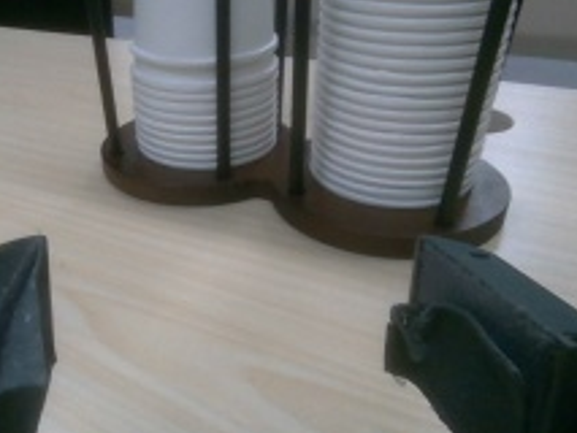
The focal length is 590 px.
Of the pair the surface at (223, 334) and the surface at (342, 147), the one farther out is the surface at (342, 147).
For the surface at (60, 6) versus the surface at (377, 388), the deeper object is the surface at (60, 6).
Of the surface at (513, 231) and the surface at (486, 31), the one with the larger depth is the surface at (513, 231).
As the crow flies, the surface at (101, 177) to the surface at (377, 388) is 19 centimetres.
